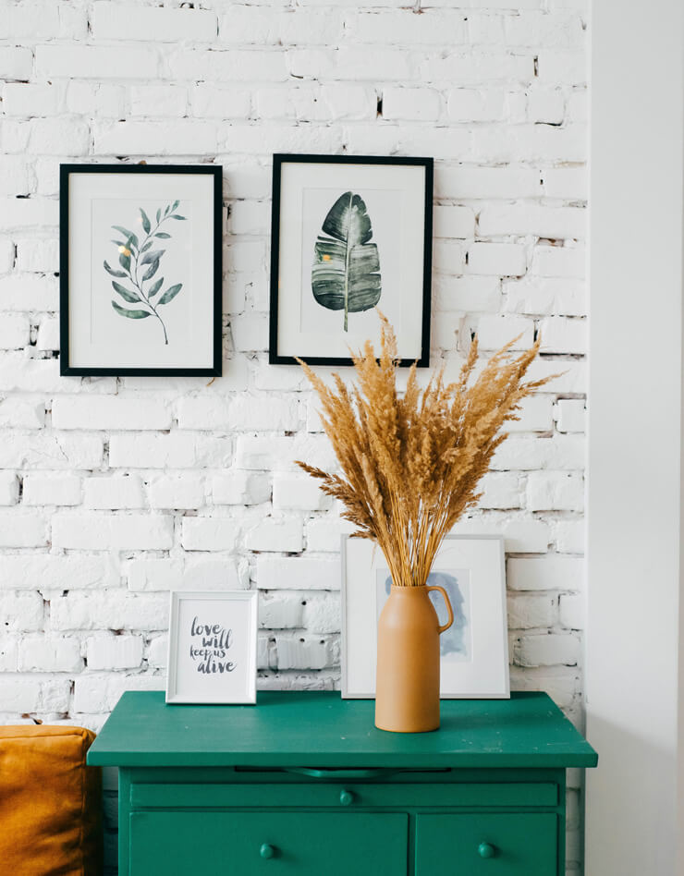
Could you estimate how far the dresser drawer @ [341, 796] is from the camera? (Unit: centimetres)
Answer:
approximately 209.7 cm
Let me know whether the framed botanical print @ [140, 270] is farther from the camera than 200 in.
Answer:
no
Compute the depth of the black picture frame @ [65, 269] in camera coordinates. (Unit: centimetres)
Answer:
approximately 243.9 cm
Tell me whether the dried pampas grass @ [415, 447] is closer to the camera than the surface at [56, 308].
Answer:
yes
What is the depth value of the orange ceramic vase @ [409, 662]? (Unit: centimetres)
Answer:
approximately 217.1 cm
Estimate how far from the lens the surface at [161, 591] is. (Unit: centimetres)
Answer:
approximately 246.8 cm
